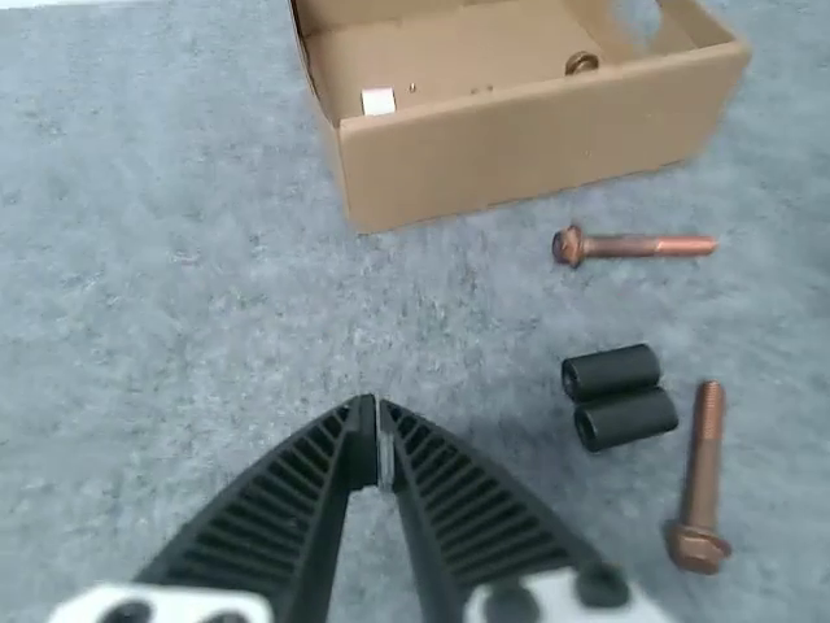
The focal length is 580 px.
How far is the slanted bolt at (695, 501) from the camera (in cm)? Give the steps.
Real span ≈ 6.1 cm
Opposite edges: (692, 415), (699, 573)
Span in pixels = √((699 − 692)² + (573 − 415)²) = 158 px
Depth = focal length × real span / span in pixels = 580 × 6.1 / 158 = 22.4 cm
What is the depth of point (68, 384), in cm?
24.7
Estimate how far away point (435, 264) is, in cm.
28.0
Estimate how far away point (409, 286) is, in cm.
27.3
